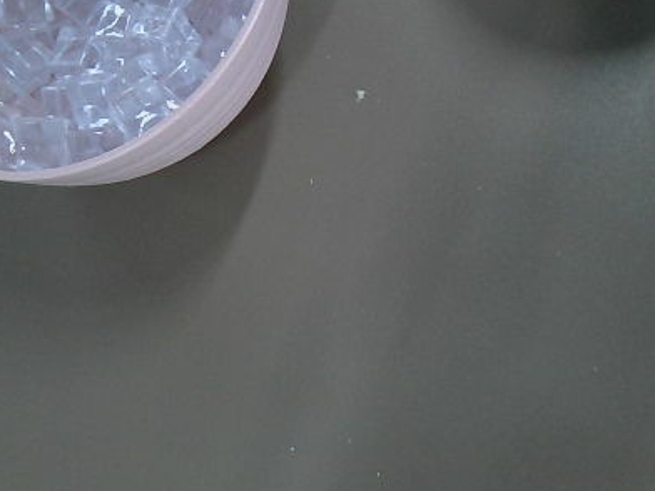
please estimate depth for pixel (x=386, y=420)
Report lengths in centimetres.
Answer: 34.5 centimetres, roughly.
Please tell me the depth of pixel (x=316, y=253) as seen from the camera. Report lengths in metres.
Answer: 0.368 metres or so.
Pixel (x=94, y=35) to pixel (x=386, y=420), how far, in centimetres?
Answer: 22.6 centimetres or so.
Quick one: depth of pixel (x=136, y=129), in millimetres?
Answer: About 319 millimetres from the camera.
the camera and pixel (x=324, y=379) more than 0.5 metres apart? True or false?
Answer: False.
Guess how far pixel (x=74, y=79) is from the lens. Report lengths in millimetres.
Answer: It's roughly 361 millimetres from the lens.
